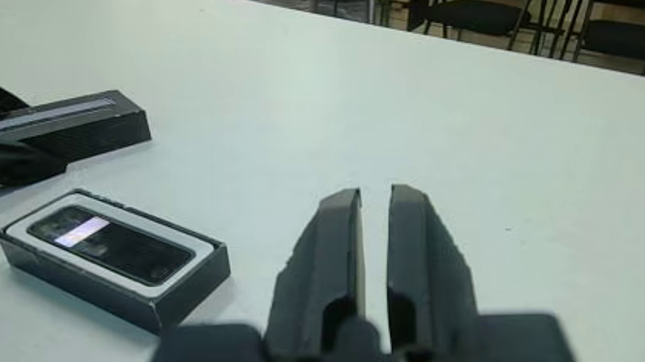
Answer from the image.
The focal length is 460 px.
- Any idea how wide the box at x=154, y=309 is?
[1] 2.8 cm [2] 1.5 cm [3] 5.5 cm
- 3
